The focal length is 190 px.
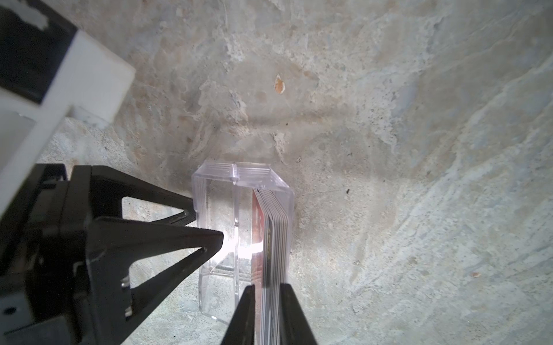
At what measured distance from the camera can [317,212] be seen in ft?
0.54

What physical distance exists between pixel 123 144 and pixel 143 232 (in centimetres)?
12.5

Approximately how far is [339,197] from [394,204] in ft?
0.14

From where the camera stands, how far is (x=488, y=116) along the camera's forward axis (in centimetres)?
12.7

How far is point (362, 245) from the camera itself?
0.530 feet

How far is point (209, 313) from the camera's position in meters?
0.21

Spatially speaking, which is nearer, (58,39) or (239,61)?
(58,39)

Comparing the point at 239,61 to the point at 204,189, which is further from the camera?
the point at 204,189

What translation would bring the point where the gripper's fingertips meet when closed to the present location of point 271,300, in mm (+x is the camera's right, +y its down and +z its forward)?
(4, 4, 5)

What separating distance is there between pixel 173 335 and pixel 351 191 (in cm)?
24.8

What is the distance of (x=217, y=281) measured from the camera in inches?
7.75

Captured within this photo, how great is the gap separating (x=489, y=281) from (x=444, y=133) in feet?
0.37

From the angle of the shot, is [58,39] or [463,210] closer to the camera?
[58,39]

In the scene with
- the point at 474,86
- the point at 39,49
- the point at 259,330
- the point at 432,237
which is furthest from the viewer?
the point at 432,237

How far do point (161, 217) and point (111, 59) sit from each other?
144 mm

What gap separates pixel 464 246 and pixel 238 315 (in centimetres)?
17.8

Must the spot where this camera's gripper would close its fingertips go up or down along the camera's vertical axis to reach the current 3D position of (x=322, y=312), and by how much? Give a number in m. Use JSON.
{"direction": "down", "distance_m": 0.060}

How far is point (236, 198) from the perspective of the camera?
17.3 centimetres

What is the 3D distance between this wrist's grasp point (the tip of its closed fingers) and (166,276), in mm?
71

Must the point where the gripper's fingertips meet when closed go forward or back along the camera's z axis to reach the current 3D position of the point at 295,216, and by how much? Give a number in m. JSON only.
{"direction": "forward", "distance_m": 0.073}

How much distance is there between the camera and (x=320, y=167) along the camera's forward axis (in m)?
0.15

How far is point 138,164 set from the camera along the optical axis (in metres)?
0.19

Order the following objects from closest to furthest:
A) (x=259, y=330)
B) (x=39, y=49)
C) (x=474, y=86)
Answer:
1. (x=39, y=49)
2. (x=259, y=330)
3. (x=474, y=86)

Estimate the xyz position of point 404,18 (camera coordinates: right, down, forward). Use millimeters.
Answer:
(88, -101, 124)

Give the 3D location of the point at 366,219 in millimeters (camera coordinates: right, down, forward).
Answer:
(81, 25, 156)

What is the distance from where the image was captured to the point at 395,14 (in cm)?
12.5

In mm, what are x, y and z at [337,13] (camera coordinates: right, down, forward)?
(48, -109, 131)
